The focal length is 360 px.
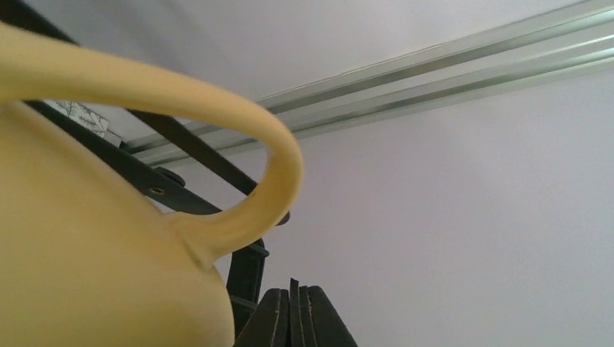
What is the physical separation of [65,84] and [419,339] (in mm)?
205

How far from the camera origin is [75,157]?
0.09 m

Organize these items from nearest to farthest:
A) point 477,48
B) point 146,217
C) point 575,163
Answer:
1. point 146,217
2. point 575,163
3. point 477,48

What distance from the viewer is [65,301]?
0.261 feet

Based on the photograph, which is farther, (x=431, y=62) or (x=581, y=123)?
(x=431, y=62)

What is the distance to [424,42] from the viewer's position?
239 millimetres

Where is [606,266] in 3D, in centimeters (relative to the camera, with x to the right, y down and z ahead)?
(14.2, 4.4, 17.6)

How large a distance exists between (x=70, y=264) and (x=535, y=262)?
207mm

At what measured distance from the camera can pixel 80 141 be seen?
0.337 ft

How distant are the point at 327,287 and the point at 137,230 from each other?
0.556 feet

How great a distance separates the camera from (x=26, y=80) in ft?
0.21

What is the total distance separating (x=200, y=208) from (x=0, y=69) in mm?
80

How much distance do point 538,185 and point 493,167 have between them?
0.03m

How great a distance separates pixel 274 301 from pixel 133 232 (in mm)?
42

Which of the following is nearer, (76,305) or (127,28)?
(76,305)

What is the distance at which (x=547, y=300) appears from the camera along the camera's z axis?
0.18 metres

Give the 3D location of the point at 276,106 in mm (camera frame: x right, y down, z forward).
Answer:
(-26, -56, 298)

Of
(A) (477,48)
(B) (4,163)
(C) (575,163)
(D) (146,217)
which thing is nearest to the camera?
(B) (4,163)

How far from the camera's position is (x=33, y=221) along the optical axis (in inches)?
2.99

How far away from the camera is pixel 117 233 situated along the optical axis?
0.09 meters

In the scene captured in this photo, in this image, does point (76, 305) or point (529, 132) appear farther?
point (529, 132)

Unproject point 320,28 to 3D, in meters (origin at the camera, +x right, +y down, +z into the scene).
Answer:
(0.008, -0.094, 0.235)

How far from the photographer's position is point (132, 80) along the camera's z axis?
71 millimetres
